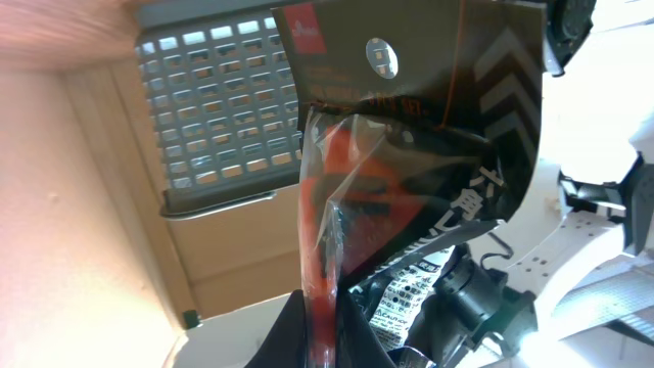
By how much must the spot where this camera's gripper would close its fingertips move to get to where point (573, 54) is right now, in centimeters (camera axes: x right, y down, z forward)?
(24.0, -15.8, 22.0)

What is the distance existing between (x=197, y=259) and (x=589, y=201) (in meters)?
0.936

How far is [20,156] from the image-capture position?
0.608 meters

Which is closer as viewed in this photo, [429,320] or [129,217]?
[429,320]

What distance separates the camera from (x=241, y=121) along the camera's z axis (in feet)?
1.497

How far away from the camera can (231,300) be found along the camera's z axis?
1047 mm

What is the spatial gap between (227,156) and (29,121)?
484 millimetres

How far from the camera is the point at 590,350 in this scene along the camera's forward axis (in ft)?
7.594

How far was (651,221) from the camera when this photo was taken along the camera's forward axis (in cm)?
41.1

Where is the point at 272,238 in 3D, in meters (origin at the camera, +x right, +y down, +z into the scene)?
(-0.158, 0.171, 1.014)

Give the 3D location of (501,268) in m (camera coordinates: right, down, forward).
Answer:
(0.221, 0.107, 0.411)

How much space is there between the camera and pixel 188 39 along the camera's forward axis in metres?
0.431

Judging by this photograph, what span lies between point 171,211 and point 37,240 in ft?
1.124

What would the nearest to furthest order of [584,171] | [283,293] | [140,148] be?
[584,171] → [140,148] → [283,293]

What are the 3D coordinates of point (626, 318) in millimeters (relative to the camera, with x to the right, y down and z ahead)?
(2207, 987, 2396)

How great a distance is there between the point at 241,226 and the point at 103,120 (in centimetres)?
44.6

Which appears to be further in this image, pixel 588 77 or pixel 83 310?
pixel 83 310

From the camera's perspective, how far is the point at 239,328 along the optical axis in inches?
89.51

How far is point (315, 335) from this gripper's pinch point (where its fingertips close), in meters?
0.015

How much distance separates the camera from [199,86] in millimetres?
441

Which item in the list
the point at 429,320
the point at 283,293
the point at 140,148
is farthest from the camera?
the point at 283,293

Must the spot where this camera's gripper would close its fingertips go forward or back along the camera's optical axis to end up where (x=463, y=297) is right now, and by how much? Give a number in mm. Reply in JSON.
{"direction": "forward", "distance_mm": 249}

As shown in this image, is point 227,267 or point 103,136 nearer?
point 103,136

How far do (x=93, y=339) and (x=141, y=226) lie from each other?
1.001ft

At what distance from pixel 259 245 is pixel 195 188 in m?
0.581

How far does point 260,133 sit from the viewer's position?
46.4 centimetres

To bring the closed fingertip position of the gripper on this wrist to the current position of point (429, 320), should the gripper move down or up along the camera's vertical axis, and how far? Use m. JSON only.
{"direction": "down", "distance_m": 0.110}
